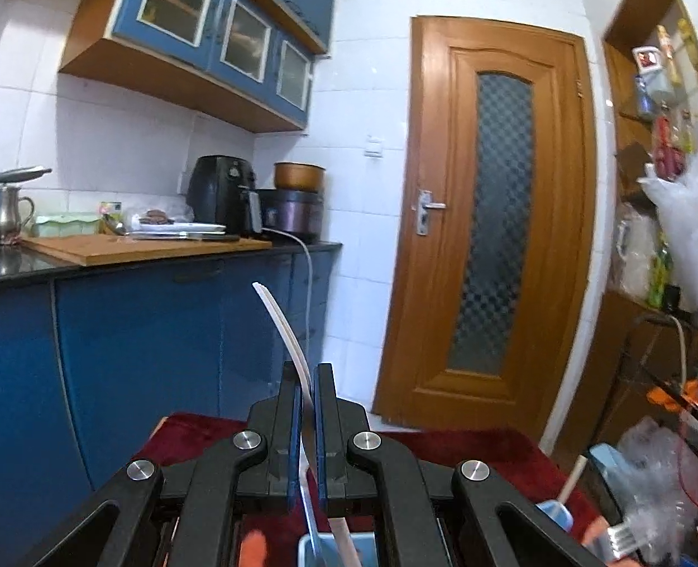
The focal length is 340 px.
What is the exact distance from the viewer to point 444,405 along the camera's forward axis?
4.709 ft

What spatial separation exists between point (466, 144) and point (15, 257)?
1.48 m

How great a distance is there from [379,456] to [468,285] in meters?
1.37

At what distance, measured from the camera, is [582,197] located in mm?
1174

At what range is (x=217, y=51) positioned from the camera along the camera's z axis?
867mm

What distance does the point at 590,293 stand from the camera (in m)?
1.21

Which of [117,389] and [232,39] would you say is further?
[232,39]

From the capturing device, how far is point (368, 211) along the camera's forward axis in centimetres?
150.2

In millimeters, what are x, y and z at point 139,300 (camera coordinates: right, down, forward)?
(-416, 34, 598)

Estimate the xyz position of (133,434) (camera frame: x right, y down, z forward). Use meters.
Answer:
(-0.471, 0.343, 0.603)

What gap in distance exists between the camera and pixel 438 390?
1.43 meters

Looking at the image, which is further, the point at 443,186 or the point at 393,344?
the point at 393,344

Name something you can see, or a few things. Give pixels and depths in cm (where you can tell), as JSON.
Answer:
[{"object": "wooden door", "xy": [486, 236], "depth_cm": 131.0}, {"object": "white plastic utensil", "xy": [286, 333]}]

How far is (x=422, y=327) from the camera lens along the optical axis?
1406 millimetres

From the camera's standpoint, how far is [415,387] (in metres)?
1.45

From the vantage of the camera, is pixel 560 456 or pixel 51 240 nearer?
pixel 51 240

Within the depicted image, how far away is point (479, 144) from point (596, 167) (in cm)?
55.1

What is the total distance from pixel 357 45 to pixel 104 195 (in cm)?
132.3
